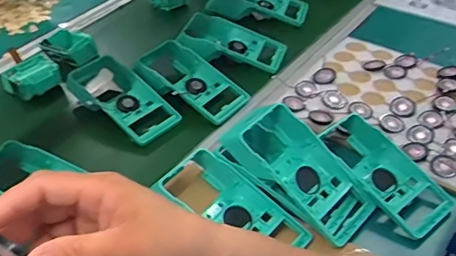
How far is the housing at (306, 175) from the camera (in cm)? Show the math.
Edge pixels: (243, 119), (362, 225)
True size ≈ 19.0 cm
Apparent size = √((362 − 243)² + (225 − 119)²) = 159 px
Focal length ≈ 480 px
Depth = focal length × true size ÷ apparent size = 480 × 19.0 ÷ 159 = 57.4 cm
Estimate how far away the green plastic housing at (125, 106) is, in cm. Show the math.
Edge pixels: (79, 67), (167, 131)
True size ≈ 16.5 cm
Apparent size = √((167 − 79)² + (131 − 67)²) = 109 px
Depth = focal length × true size ÷ apparent size = 480 × 16.5 ÷ 109 = 72.7 cm
